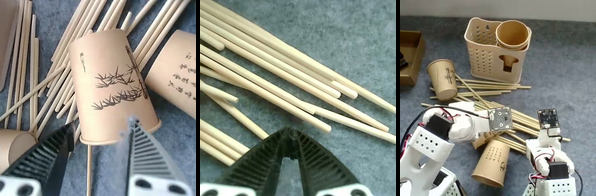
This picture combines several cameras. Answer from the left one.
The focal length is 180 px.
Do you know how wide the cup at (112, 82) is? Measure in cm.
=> 6 cm
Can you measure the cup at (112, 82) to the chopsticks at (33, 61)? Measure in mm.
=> 133 mm
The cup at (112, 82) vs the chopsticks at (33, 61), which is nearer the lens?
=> The cup
